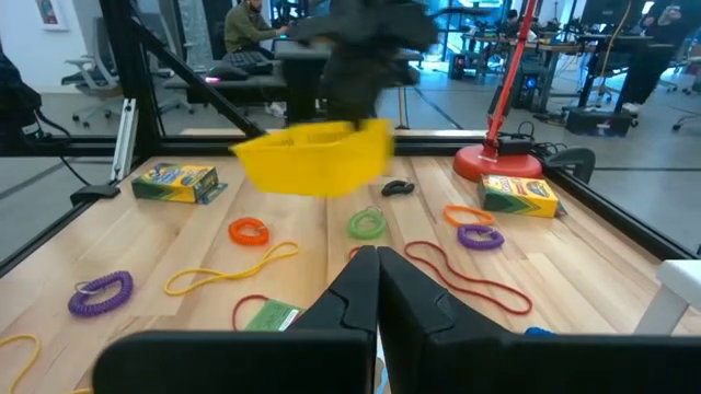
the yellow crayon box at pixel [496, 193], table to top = 2.7 centimetres
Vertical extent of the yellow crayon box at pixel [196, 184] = 2.1 centimetres
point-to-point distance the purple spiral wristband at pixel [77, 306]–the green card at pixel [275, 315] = 19.1 centimetres
